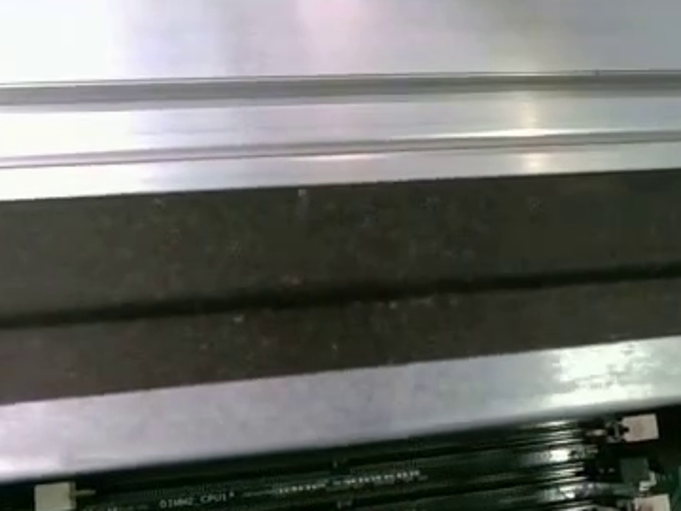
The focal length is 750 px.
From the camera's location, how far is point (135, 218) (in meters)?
0.054

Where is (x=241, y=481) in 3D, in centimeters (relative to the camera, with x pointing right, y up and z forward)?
(-2.5, -5.8, 19.2)

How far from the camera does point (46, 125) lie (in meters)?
0.236

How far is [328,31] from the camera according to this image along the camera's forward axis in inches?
9.81

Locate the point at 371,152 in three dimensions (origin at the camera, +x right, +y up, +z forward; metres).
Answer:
(0.011, 0.033, 0.242)

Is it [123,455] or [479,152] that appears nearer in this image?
[123,455]

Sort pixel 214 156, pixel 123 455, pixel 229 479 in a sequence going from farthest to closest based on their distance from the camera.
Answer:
pixel 214 156 > pixel 229 479 > pixel 123 455

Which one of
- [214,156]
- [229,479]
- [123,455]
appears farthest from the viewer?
[214,156]

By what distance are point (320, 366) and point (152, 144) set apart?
0.640 feet

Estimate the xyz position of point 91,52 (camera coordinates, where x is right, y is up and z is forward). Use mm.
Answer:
(-75, 62, 242)

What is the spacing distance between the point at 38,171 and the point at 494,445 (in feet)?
0.505

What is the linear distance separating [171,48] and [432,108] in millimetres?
84

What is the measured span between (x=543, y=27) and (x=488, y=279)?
0.224 meters

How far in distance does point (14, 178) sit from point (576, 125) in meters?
0.175

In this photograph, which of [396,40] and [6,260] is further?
[396,40]

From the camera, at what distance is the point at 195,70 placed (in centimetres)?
24.3

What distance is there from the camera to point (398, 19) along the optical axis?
25.2cm

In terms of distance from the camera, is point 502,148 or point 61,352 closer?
point 61,352

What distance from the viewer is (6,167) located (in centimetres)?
23.3

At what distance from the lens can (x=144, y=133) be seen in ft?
0.779

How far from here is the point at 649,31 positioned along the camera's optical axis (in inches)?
10.13

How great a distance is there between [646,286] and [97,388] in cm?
4.1

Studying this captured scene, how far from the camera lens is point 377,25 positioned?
0.251m
